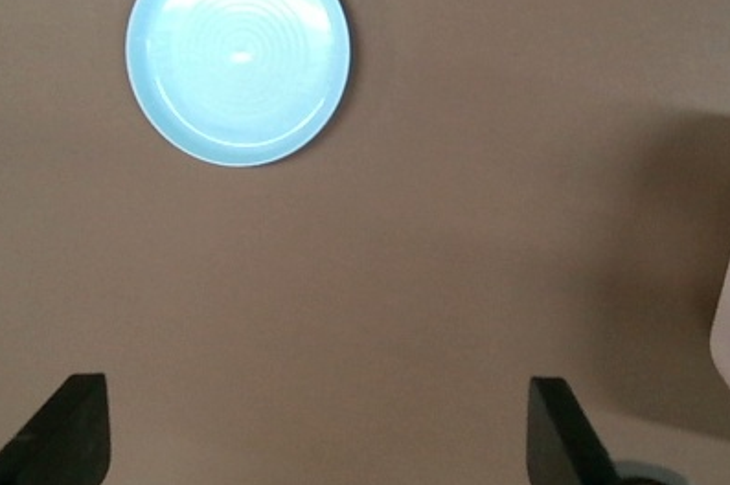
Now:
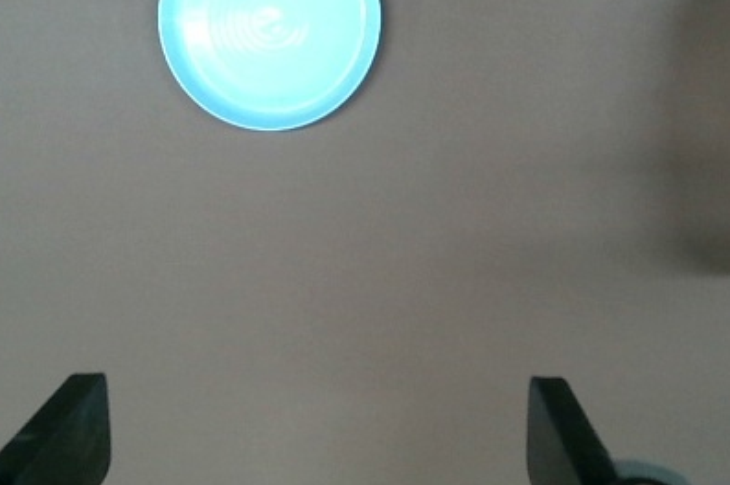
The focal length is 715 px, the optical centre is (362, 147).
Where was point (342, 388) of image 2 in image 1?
[230, 427]
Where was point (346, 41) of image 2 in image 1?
[309, 92]
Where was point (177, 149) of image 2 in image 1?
[122, 156]
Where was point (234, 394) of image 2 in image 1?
[125, 404]
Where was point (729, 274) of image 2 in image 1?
[638, 417]
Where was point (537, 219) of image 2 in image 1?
[459, 314]
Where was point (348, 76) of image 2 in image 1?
[304, 126]
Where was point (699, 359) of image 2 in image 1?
out of view
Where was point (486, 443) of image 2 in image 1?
out of view
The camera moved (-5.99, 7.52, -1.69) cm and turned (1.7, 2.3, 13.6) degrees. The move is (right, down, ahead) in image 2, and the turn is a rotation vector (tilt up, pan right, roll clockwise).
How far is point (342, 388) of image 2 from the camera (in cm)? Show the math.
Same point in image 1: (230, 427)
Lens distortion: small
Without the rotation = (230, 427) rotated by (-1.7, -2.3, -13.6) degrees = (272, 481)
Disparity in y = 481 - 388 = 93 px
Pixels from centre = 481 - 147 = 334 px
Depth = (focal length * move down - pixels from centre * move ahead) / disparity = (715 * 7.52 - 334 * (-1.69)) / 93 = (5376.8 - (-564.46)) / 93 = 5941.26 / 93 = 63.9 cm
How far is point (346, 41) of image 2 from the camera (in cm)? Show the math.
Same point in image 1: (309, 92)
Lens distortion: small
Without the rotation = (309, 92) rotated by (-1.7, -2.3, -13.6) degrees = (271, 130)
Disparity in y = 130 - 41 = 89 px
Pixels from centre = 130 - 147 = -17 px
Depth = (focal length * move down - pixels from centre * move ahead) / disparity = (715 * 7.52 - (-17) * (-1.69)) / 89 = (5376.8 - 28.73) / 89 = 5348.07 / 89 = 60.1 cm
